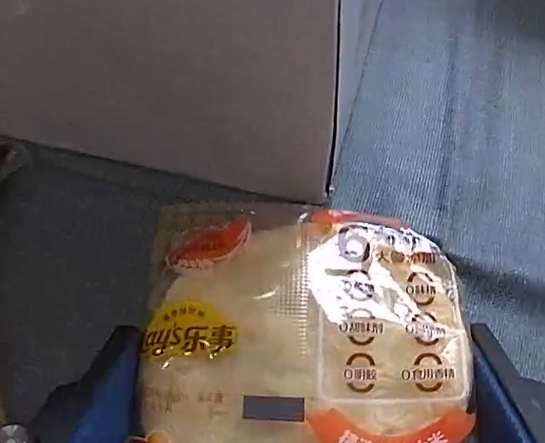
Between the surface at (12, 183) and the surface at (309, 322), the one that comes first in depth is the surface at (309, 322).
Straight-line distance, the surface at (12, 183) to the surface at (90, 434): 4 inches.
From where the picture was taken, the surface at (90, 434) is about 3 inches away.
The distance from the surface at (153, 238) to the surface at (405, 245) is 3 inches.
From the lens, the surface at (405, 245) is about 5 inches away.
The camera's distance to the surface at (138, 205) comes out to 6 inches.
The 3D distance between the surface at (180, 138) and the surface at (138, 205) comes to 1 inch.
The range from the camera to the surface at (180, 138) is 5 inches.
